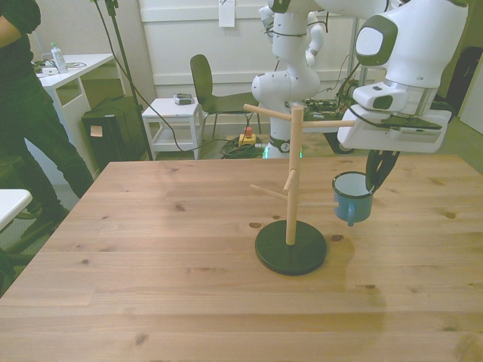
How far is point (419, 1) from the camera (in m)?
0.445
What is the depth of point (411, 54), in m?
0.460
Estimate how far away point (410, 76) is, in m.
0.472
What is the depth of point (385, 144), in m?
0.549
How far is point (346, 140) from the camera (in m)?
0.540
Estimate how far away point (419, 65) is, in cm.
46.2
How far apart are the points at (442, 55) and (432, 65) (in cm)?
1.9
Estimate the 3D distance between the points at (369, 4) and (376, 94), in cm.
29.3
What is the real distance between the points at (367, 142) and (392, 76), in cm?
11.9
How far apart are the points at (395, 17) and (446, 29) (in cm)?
8.8
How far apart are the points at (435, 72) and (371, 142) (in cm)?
14.4
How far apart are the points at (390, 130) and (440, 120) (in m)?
0.090
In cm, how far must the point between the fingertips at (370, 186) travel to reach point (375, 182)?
1.5
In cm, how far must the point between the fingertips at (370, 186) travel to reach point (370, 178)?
3.2
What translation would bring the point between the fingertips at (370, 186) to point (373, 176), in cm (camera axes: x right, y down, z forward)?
-0.6, -2.2, -2.7
